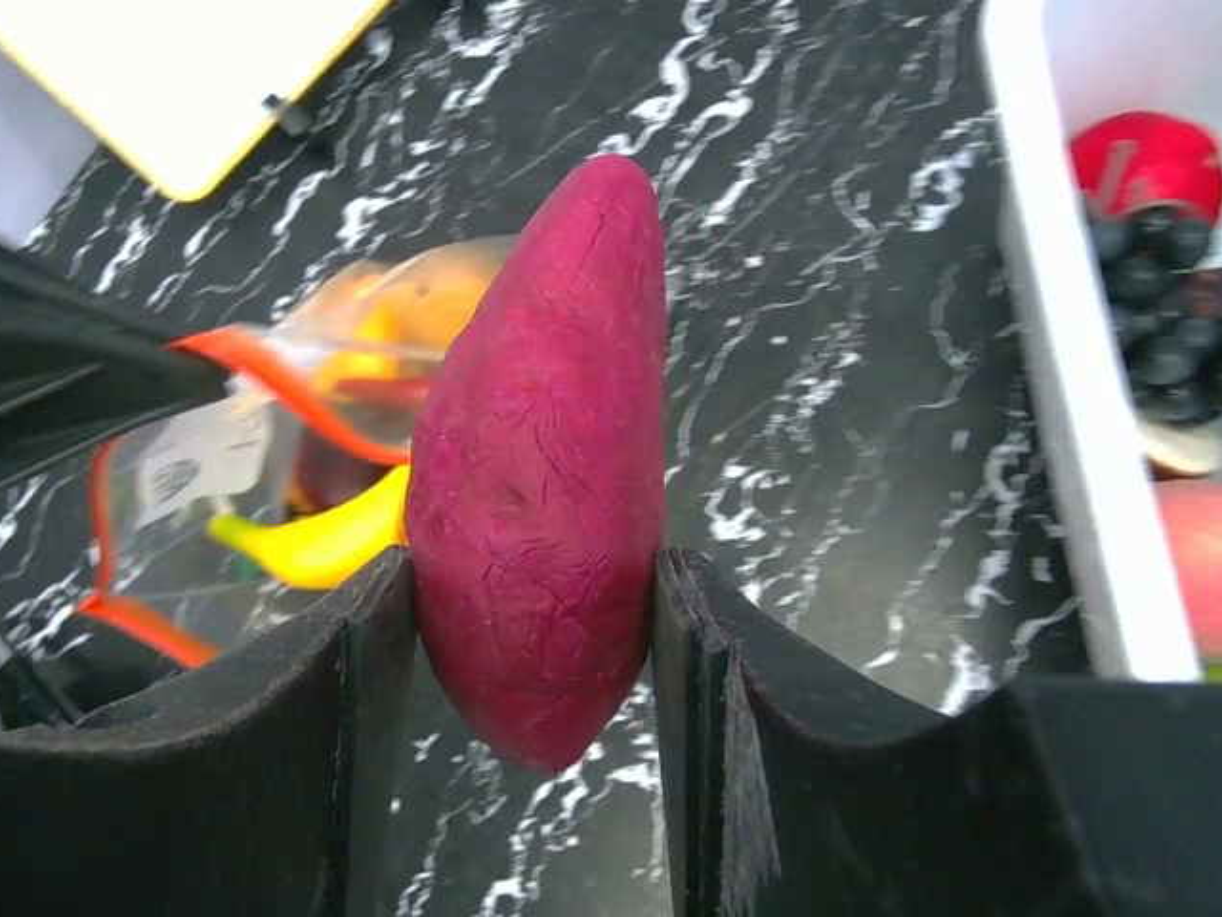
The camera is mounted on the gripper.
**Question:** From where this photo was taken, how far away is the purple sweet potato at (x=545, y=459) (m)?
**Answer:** 0.128 m

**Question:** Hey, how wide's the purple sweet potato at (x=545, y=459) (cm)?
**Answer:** 4.3 cm

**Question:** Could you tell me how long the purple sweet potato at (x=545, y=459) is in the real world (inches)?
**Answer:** 4.0 in

